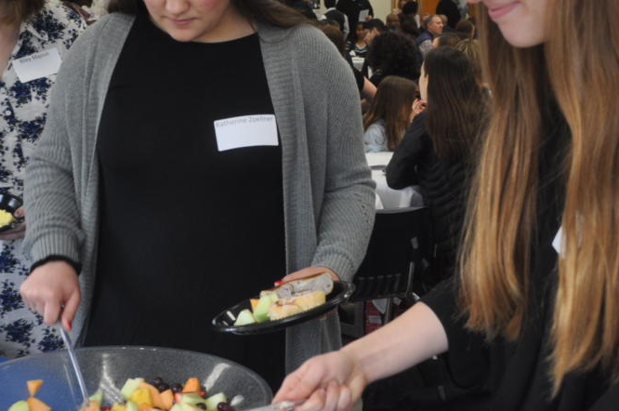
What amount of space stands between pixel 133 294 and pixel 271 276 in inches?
9.0

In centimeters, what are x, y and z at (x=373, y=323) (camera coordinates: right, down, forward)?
(26, 49, 406)

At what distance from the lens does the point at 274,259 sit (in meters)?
1.59

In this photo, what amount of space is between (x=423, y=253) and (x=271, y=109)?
2.08 m

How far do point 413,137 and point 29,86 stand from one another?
70.8 inches

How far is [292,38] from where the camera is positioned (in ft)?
5.24

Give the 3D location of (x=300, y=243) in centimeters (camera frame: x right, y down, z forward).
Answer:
(-2, 6, 160)

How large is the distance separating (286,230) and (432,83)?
1897mm

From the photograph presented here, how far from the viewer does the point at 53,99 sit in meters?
1.62

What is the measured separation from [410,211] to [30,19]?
161 centimetres

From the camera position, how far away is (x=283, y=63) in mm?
1567

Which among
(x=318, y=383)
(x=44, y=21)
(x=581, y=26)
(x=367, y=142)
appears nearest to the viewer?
(x=581, y=26)

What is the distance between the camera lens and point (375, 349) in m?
1.11

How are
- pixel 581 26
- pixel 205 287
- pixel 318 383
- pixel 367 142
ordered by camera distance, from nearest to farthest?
pixel 581 26 → pixel 318 383 → pixel 205 287 → pixel 367 142

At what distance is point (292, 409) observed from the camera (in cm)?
104

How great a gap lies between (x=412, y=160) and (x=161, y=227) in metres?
2.03

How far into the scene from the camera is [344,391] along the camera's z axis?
1.05 metres

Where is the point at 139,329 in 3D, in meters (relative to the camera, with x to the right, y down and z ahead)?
(-0.28, 0.20, 1.58)

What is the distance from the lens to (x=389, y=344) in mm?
1122

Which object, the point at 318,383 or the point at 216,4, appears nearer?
the point at 318,383

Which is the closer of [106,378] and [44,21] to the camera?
[106,378]

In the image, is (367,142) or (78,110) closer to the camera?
(78,110)

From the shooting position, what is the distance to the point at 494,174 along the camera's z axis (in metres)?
1.06
